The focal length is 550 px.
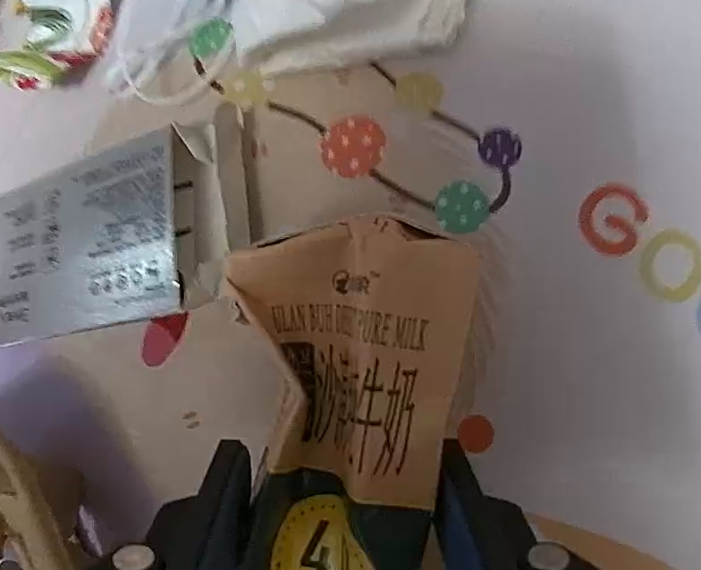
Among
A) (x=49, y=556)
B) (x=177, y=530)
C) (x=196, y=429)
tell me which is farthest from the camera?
(x=196, y=429)

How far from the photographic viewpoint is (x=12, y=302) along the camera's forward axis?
0.568ft

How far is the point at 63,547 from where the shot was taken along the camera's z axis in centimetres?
13.4

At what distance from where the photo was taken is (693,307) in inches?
5.17

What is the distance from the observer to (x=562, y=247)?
144 millimetres

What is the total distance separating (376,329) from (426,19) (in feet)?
0.31

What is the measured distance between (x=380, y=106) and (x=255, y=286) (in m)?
0.08

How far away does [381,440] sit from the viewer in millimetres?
99

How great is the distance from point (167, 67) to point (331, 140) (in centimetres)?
7.9

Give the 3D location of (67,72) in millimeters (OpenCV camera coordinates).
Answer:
(-126, -97, 209)

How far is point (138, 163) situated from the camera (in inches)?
6.39

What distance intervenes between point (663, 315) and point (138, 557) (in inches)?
5.47

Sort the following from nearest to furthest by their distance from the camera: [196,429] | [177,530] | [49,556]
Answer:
[177,530]
[49,556]
[196,429]

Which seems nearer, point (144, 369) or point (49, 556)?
point (49, 556)

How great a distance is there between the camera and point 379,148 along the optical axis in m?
0.16

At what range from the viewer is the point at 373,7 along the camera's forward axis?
14.0 cm

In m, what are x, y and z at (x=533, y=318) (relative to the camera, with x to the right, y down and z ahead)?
(0.050, 0.009, 0.144)

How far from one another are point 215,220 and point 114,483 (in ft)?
0.34

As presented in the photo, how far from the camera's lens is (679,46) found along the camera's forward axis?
0.457 feet

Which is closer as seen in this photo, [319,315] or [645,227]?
[319,315]

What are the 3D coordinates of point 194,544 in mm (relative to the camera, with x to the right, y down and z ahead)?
(-26, 43, 82)

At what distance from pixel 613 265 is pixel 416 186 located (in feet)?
0.20

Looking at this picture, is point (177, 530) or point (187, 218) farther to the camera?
point (187, 218)
